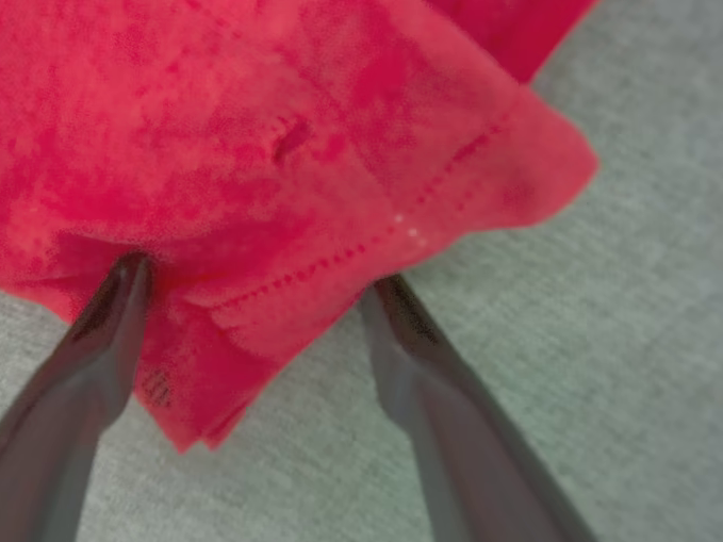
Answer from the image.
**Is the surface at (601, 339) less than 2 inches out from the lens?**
Nope.

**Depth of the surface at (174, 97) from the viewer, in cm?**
Approximately 7.3 centimetres.

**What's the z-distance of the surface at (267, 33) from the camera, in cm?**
Maybe 7.1 centimetres.

